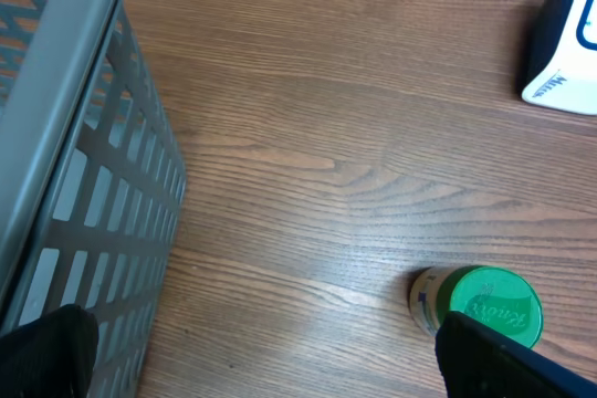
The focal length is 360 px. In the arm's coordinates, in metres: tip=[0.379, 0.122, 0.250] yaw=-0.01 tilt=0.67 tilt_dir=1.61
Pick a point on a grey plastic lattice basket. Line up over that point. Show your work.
Grey plastic lattice basket: at (45, 177)
Going straight down, the gripper lands at: (269, 291)
Gap right in the image ≈ -0.050 m
Gap up in the image ≈ 0.035 m
Image right, in the arm's axes = (cos(yaw), sin(yaw)) = (cos(-0.01), sin(-0.01)) = (1.000, -0.010)
Image up, in the arm's axes = (-sin(yaw), cos(yaw)) = (0.010, 1.000)
Move = gap right × image right + gap up × image up = -0.050 × (1.000, -0.010) + 0.035 × (0.010, 1.000) = (-0.050, 0.036) m
New position = tip + move = (0.379, 0.122) + (-0.050, 0.036) = (0.329, 0.158) m
Distance to move = √((-0.050)² + 0.036²) = 0.062 m
Lined up to begin with (within 0.02 m)? 0.062 ≥ 0.02, so no
